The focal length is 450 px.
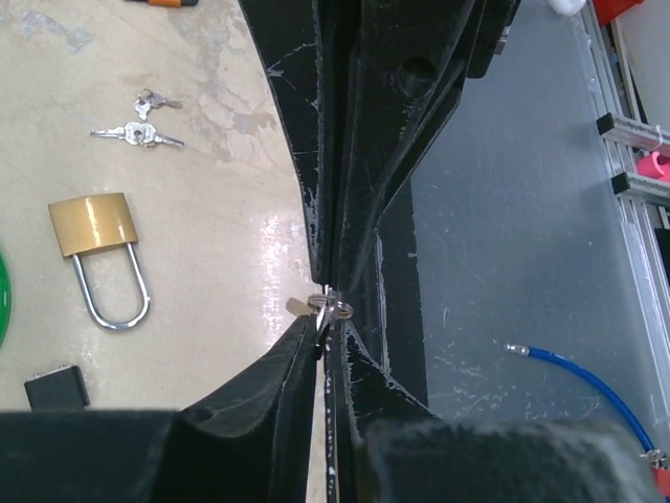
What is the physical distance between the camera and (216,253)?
0.422 metres

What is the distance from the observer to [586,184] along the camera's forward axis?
68.8 centimetres

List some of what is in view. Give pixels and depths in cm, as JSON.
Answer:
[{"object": "padlock", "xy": [91, 222], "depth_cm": 36.9}]

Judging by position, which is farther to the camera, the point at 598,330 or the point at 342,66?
the point at 598,330

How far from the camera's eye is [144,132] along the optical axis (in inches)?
16.74

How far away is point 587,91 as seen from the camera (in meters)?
0.777

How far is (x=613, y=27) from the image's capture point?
275.0cm

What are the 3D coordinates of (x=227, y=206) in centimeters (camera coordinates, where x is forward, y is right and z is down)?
(44.1, -10.4, -4.3)

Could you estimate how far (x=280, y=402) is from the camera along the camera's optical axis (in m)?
0.080

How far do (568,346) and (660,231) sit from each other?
1.604 ft

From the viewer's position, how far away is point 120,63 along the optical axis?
44.2 cm

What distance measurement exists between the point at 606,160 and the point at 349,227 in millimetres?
768

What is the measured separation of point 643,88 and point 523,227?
2.651m

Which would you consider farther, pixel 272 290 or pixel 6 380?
pixel 272 290

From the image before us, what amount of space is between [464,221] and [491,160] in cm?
11.8

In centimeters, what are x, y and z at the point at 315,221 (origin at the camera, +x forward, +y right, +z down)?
(13.2, -0.6, -0.9)

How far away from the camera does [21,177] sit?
37.4cm

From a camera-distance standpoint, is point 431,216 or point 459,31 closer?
point 459,31
